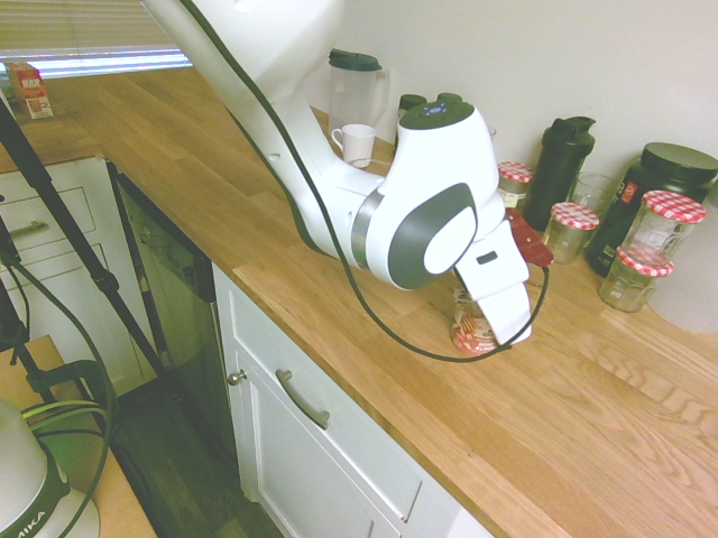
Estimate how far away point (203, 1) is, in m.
0.217
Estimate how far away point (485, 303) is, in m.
0.455
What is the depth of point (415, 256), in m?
0.371
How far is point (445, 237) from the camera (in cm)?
38.3
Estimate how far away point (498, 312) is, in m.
0.454
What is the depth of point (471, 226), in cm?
40.2
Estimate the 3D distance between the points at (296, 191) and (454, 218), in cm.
15.7
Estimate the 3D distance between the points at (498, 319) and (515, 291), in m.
0.034
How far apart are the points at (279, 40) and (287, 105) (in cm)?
12.9
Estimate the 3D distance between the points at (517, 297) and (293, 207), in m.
0.249
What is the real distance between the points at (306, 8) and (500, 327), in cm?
35.3
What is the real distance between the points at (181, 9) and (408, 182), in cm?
21.1
